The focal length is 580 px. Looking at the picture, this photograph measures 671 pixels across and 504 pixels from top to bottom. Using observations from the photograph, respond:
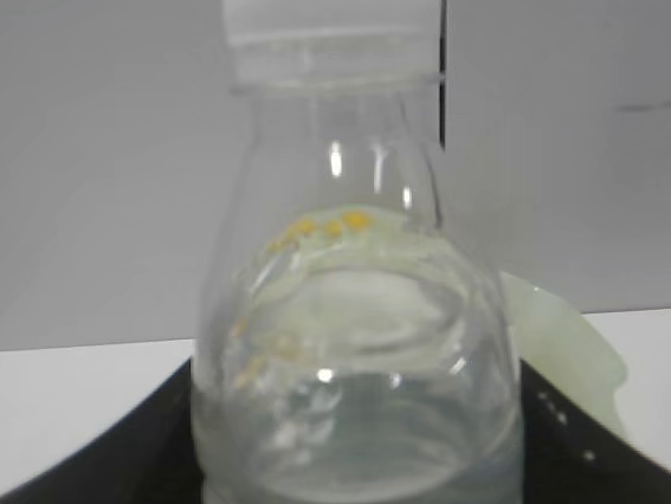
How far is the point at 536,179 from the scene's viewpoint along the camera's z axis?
41.7cm

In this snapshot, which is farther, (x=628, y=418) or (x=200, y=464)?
(x=628, y=418)

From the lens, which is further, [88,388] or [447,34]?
[88,388]

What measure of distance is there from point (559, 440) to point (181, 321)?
0.429 m

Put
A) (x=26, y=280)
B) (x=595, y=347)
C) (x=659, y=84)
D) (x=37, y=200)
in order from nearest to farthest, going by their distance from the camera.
(x=595, y=347)
(x=659, y=84)
(x=37, y=200)
(x=26, y=280)

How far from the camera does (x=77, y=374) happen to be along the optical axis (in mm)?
454

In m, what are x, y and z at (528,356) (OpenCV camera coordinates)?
(0.127, 0.069, 0.385)

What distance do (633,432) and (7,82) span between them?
0.442m

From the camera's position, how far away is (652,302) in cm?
47.5

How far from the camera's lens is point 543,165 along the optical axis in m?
0.411

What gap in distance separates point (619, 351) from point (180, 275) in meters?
0.333

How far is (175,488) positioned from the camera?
0.092 meters

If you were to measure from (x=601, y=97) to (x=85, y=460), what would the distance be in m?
0.392

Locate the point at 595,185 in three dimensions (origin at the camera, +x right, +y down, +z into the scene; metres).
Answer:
(0.188, -0.048, 0.420)

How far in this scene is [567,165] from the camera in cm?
41.1

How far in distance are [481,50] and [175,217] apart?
0.240 meters

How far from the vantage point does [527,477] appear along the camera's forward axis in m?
0.096

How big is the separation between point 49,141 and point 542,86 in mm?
326

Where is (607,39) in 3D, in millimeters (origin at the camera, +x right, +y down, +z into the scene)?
(171, -134, 364)

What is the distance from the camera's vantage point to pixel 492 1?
348 millimetres

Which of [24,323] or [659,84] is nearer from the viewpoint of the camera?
[659,84]

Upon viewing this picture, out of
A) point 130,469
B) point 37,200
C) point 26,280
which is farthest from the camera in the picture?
point 26,280

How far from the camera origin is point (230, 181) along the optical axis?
0.415 m
